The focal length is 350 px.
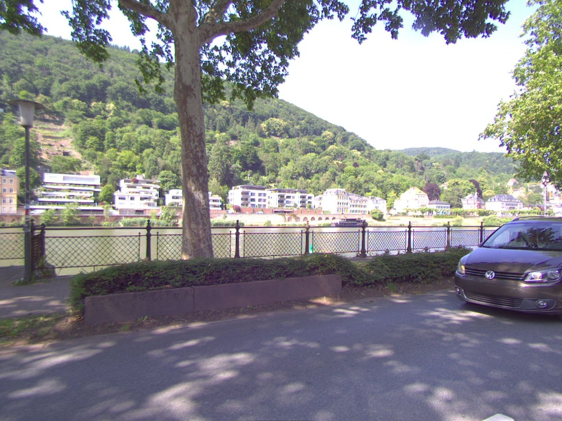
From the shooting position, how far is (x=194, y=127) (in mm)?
7376

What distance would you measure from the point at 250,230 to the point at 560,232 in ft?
25.3

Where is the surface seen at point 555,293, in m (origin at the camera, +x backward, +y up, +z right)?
(-5.28, -1.22, 4.19)

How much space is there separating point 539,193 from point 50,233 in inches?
862

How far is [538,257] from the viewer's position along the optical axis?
18.4 ft

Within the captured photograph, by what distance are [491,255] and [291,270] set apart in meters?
3.46

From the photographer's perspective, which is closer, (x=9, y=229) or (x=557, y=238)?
(x=557, y=238)

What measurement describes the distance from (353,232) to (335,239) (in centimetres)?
85

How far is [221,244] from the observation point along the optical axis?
1009cm

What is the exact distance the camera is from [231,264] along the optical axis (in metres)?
5.93

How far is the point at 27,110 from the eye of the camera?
739 cm

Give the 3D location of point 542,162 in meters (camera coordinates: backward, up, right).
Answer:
(-27.26, 3.62, 20.56)

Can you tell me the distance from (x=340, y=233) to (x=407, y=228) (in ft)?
11.4

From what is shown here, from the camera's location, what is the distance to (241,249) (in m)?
10.4

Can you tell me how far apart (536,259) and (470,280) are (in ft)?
3.29

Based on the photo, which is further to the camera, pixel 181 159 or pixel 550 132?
pixel 550 132

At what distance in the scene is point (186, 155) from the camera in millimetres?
7338

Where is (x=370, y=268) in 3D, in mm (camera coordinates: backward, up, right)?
(-7649, -1221, 1978)

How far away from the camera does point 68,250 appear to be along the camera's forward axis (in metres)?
8.27

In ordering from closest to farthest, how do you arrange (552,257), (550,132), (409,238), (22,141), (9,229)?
(552,257)
(22,141)
(9,229)
(409,238)
(550,132)

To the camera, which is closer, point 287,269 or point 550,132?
point 287,269

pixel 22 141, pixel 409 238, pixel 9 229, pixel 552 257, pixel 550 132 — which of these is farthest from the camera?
pixel 550 132

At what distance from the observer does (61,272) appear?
8161 millimetres
